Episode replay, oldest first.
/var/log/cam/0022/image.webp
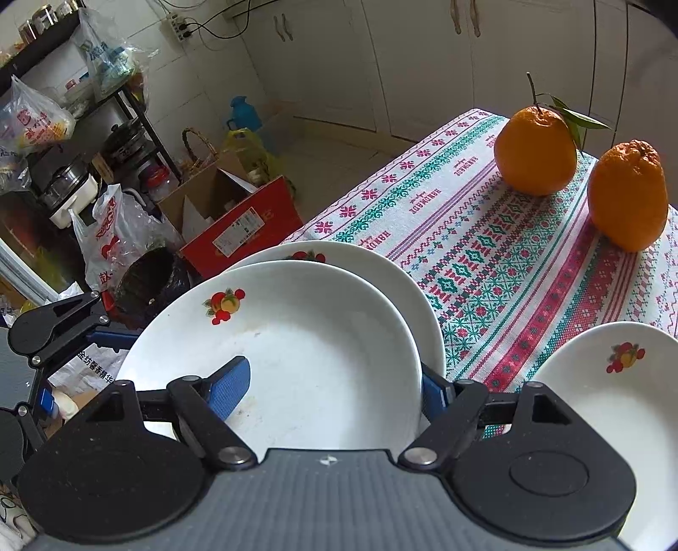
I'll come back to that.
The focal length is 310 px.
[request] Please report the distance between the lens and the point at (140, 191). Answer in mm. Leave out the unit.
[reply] 1187
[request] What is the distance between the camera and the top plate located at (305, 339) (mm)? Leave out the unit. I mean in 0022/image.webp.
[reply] 169
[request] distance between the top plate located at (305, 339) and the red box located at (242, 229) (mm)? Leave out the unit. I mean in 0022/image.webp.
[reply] 631
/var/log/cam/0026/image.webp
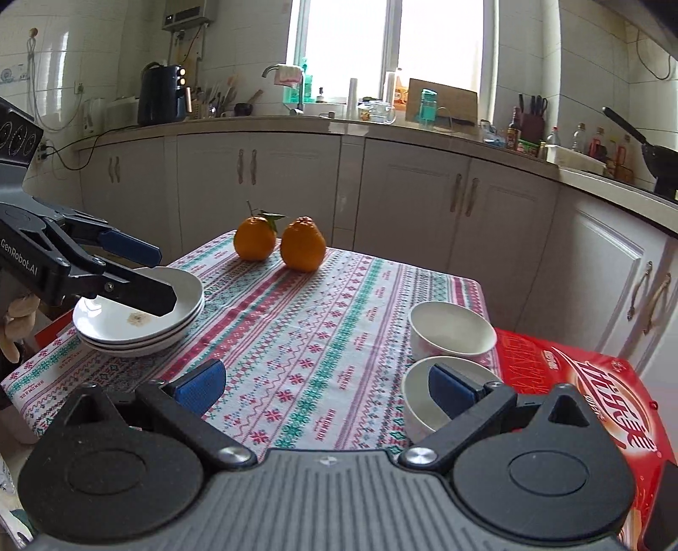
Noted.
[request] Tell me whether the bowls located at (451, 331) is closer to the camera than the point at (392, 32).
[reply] Yes.
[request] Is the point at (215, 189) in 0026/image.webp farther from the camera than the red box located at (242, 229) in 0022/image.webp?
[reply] Yes.
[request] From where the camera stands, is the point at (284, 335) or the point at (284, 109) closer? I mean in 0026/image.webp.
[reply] point at (284, 335)
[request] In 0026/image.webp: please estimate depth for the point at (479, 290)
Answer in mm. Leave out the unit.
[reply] 562
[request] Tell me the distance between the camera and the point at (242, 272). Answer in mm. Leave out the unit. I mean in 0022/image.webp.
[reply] 181
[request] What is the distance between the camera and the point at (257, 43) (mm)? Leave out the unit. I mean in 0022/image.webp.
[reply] 1202
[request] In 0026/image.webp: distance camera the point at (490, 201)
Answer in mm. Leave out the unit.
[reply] 1002
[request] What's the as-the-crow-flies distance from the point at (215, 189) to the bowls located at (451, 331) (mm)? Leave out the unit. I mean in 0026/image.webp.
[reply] 1184
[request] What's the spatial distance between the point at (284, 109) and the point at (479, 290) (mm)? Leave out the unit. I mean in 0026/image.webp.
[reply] 1423
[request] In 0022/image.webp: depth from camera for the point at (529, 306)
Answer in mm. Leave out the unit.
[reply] 184
